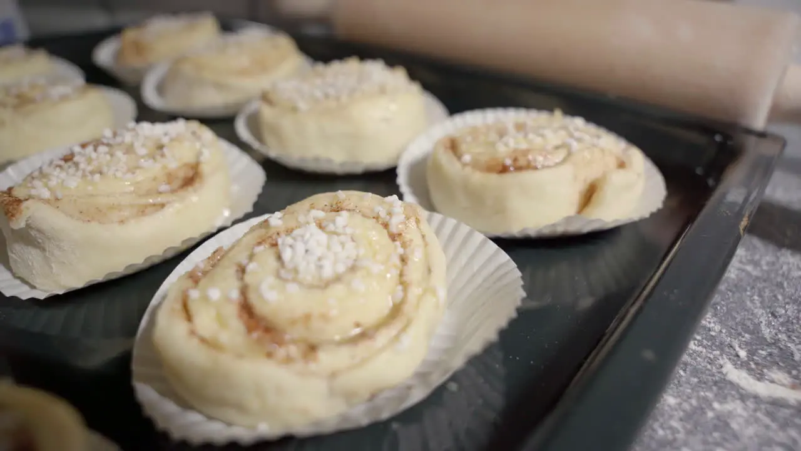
**Question:** Which is nearest the camera out of the spot at pixel (483, 190) and the unbaked cinnamon bun located at (305, 312)?
**Answer:** The unbaked cinnamon bun located at (305, 312).

**Question:** The unbaked cinnamon bun located at (305, 312) is how far from the white paper baking cup located at (448, 344)?
**Answer:** 4 cm.

**Question:** Could you check if the white paper baking cup located at (448, 344) is closer to the camera than 35 cm?
**Answer:** Yep.

